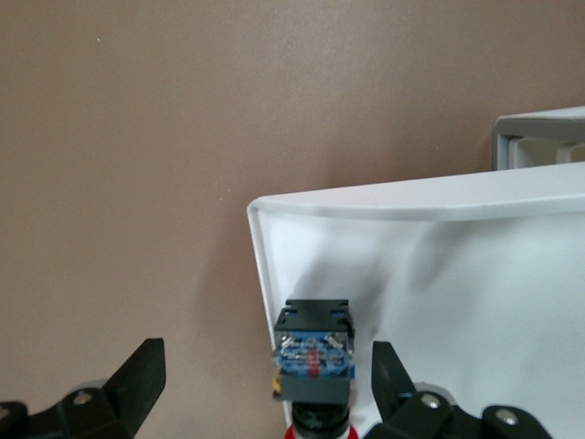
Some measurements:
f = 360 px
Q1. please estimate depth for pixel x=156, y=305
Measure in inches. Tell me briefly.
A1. Pixel x=156, y=305 is at a depth of 14.5in.

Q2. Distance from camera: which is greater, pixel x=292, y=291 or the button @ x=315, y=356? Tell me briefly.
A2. Of the two, pixel x=292, y=291 and the button @ x=315, y=356, the farther is pixel x=292, y=291.

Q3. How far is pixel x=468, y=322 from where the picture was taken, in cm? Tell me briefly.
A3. From the viewpoint of this photo, pixel x=468, y=322 is 18.9cm away.

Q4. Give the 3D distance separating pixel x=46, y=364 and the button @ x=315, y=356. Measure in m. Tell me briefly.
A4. The distance from pixel x=46, y=364 to the button @ x=315, y=356 is 0.411m.

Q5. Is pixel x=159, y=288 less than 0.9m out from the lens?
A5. Yes

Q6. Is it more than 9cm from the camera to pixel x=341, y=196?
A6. Yes

